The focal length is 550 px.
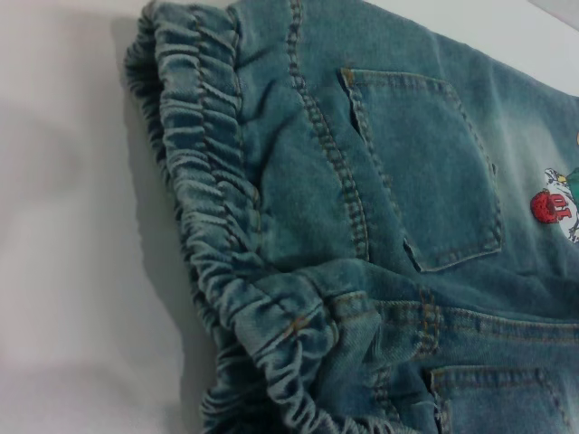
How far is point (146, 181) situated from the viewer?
234 mm

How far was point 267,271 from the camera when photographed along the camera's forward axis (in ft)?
0.773

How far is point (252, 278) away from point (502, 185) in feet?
0.845

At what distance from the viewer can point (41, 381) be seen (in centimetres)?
18.9

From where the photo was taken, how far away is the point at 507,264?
379 millimetres

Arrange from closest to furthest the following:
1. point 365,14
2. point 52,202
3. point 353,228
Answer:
point 52,202 < point 353,228 < point 365,14

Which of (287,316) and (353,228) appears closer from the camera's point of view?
(287,316)

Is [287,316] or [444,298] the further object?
[444,298]

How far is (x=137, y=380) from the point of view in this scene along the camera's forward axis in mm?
209

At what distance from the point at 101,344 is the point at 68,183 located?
0.206ft

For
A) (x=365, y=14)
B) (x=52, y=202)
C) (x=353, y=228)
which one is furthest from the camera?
(x=365, y=14)

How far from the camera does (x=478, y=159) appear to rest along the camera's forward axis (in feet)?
1.258

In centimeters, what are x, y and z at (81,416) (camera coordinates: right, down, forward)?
(-7.0, 6.8, 19.3)

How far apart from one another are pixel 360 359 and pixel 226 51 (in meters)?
0.148

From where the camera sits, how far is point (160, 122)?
234mm

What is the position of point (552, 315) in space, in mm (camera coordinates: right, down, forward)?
(169, 60, 351)

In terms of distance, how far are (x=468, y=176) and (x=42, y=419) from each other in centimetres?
29.2

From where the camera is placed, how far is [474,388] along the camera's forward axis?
30.0 cm

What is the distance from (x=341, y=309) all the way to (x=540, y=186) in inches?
11.79

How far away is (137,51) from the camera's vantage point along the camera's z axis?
23.3cm

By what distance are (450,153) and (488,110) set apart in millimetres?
97

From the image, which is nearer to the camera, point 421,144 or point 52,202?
point 52,202

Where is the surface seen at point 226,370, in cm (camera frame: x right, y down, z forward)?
(-2.1, 5.6, 20.7)
